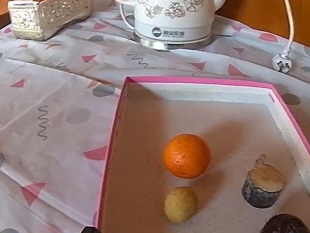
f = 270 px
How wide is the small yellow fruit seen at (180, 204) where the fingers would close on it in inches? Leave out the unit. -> 1.1
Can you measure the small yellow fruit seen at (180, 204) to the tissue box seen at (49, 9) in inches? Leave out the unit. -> 19.7
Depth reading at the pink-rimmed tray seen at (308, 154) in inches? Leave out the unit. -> 10.0
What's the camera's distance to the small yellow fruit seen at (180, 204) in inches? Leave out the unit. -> 7.8
